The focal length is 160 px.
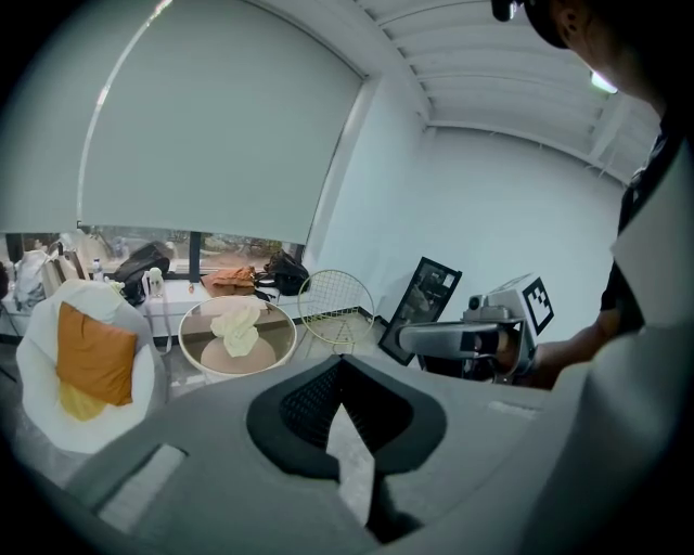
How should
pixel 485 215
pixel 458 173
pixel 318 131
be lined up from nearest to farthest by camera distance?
pixel 318 131 → pixel 485 215 → pixel 458 173

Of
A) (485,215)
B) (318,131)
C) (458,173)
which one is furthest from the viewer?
(458,173)

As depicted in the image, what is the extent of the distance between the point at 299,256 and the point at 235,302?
2.509 feet

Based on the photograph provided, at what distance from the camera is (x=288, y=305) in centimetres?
140.0

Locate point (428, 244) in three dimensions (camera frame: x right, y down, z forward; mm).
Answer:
(976, -348, 1735)

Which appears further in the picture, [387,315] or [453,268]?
[387,315]

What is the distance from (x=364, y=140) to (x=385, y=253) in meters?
1.31

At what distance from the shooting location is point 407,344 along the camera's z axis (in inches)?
6.05

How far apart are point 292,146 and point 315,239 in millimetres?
771

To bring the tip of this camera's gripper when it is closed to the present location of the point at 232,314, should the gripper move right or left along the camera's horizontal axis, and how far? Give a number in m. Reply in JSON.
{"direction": "left", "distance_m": 0.572}

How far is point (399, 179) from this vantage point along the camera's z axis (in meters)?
1.68

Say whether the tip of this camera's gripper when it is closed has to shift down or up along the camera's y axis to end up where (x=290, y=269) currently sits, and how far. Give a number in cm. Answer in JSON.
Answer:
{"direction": "up", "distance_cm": 9.5}

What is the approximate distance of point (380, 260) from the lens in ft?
6.80

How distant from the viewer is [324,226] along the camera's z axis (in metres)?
1.35

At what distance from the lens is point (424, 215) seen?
5.737 ft

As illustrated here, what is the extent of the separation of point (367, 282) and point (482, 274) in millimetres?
1319

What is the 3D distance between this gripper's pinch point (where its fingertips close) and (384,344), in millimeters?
1705

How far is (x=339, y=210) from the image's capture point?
132.1 cm

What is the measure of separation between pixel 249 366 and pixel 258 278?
765 millimetres

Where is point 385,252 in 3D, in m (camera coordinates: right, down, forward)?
(0.544, -0.296, 2.069)

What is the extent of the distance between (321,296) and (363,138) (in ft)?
4.96

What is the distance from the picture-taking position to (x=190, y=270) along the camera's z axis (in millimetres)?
923

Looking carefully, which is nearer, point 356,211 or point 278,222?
point 278,222

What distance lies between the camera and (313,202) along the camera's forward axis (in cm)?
134.9

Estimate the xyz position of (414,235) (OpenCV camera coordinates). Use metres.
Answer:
(0.848, -0.466, 1.833)

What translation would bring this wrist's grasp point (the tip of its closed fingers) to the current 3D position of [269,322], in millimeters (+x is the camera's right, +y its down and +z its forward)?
(-448, 231, 800)
